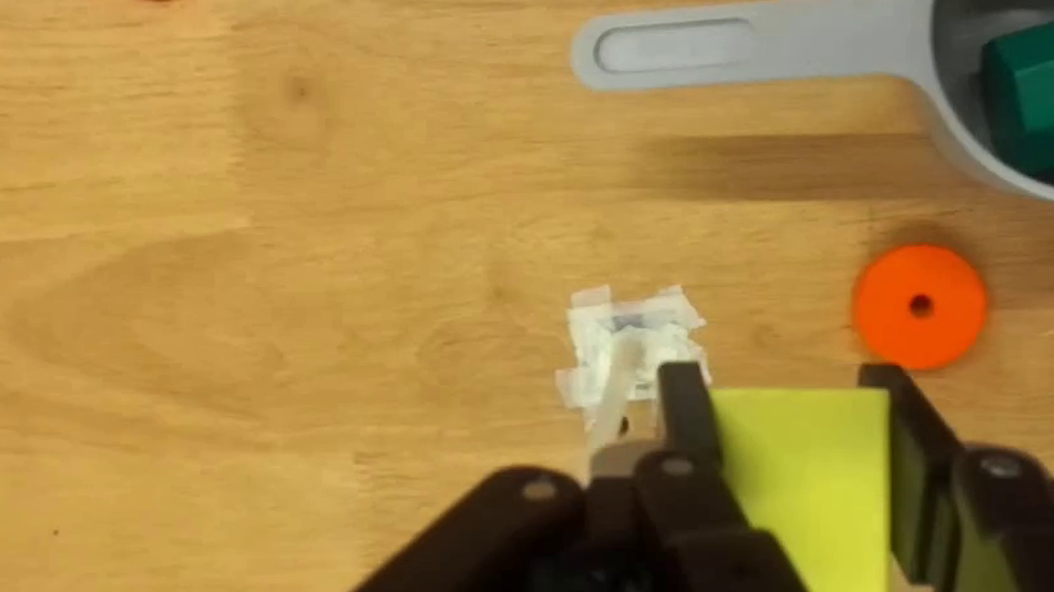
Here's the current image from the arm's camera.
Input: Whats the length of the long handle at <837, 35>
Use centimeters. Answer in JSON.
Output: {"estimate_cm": 8.7}
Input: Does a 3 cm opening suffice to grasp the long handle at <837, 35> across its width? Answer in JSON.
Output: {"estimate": true}
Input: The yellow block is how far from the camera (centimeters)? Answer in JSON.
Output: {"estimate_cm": 15.0}
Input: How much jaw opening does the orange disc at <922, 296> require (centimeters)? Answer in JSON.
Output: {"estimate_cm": 3.7}
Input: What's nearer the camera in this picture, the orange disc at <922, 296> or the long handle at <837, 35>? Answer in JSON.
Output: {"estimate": "long handle"}
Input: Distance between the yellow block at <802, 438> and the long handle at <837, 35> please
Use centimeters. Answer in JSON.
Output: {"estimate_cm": 11.8}
